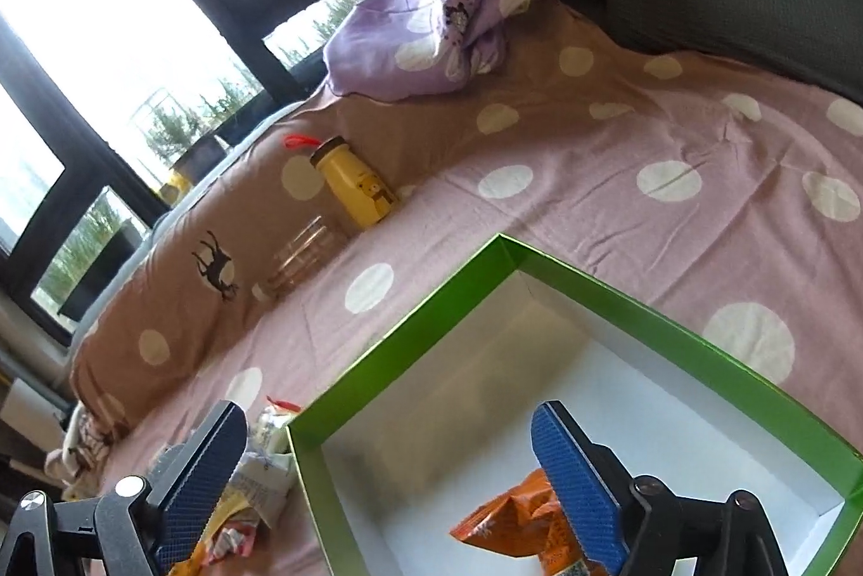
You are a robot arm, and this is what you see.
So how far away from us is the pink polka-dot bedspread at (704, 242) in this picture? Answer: Roughly 22.6 cm.
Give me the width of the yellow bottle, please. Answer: Roughly 6.3 cm.
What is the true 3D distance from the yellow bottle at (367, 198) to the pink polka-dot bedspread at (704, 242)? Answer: Roughly 41.4 cm.
